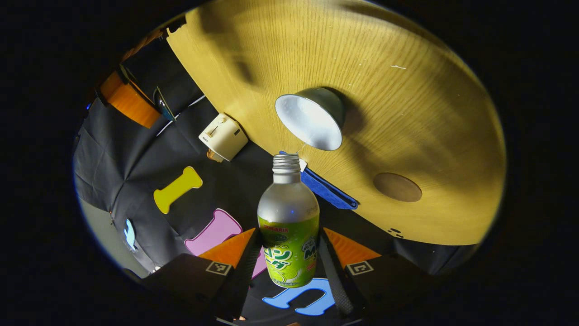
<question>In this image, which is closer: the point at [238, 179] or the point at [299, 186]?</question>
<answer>The point at [299, 186].</answer>
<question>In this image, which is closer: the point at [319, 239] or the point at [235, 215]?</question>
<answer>The point at [319, 239].</answer>
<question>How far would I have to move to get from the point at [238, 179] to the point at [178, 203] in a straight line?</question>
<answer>32.4 centimeters.</answer>
